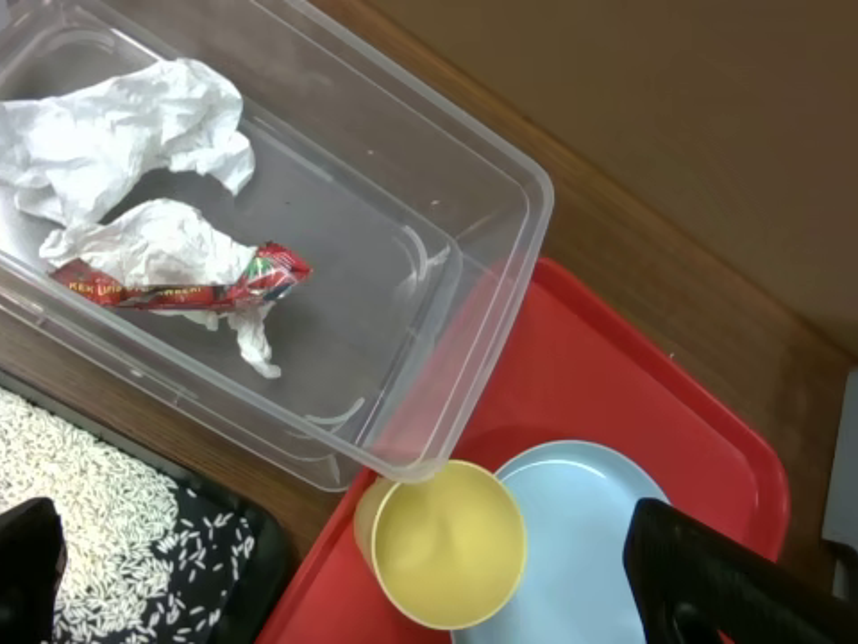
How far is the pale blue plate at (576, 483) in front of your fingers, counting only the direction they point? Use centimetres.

Approximately 23.5 cm.

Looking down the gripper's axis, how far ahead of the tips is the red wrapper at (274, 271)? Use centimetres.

Approximately 21.3 cm.

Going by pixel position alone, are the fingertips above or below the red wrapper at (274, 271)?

Below.

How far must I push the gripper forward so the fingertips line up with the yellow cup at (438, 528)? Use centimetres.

Approximately 15.1 cm.

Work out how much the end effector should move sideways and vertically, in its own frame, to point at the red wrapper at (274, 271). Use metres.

0.039 m to the left, 0.036 m down.

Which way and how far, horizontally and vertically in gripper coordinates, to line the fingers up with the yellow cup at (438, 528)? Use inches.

1.8 in to the right, 6.1 in down.

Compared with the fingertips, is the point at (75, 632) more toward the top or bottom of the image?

Bottom.

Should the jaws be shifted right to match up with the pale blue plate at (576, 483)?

Yes.

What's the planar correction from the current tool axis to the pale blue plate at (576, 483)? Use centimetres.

15.5 cm to the right, 19.9 cm down.

